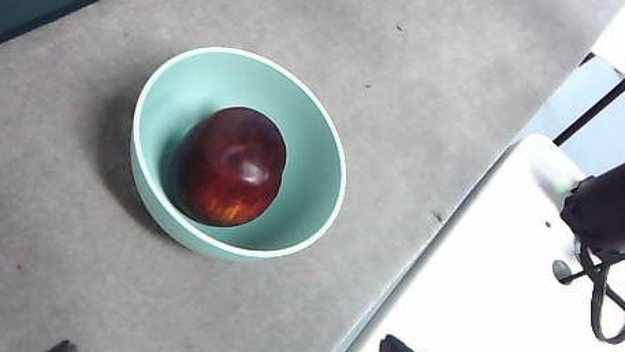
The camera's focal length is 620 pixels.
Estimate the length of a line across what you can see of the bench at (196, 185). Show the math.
True span ≈ 25.4 cm
Opposite edges: (20, 37), (353, 318)
Span in the image = sqrt((353 - 20)^2 + (318 - 37)^2) = 436 px
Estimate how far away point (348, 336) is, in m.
0.370
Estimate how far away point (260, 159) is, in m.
0.319
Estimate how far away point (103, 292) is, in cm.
31.9
